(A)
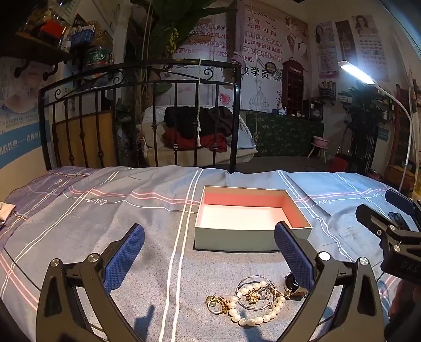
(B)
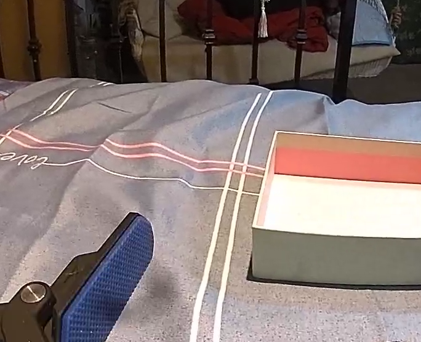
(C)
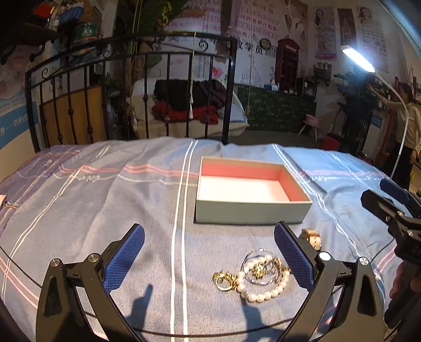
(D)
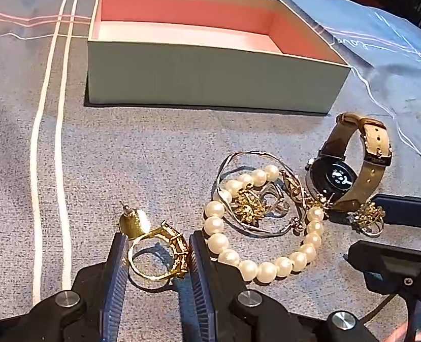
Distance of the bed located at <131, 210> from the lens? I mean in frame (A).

About 0.3 m.

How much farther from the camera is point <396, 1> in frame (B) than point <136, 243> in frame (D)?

1.9 m.

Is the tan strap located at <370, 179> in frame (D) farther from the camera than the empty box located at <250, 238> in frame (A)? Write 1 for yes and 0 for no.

0

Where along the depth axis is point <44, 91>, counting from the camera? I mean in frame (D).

About 0.2 m.

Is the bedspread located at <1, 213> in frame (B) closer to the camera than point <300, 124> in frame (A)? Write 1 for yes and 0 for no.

1

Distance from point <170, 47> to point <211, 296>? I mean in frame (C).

About 2.7 m.

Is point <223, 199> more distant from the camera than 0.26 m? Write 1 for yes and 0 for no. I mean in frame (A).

1

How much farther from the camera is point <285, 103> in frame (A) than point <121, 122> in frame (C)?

0.8 m.

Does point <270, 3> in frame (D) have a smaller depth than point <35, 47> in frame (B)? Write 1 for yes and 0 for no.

1

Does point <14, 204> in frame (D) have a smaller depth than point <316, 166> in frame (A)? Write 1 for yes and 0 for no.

1

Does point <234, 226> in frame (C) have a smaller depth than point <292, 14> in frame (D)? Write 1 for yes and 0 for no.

1

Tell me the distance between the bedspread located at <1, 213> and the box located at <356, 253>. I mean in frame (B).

About 0.3 m.

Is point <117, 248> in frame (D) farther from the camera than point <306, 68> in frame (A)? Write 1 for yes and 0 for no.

0

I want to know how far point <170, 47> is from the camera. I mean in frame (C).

About 1.8 m.

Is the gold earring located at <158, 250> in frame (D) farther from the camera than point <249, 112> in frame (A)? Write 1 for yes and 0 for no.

0

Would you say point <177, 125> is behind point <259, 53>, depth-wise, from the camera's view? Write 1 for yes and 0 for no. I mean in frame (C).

0

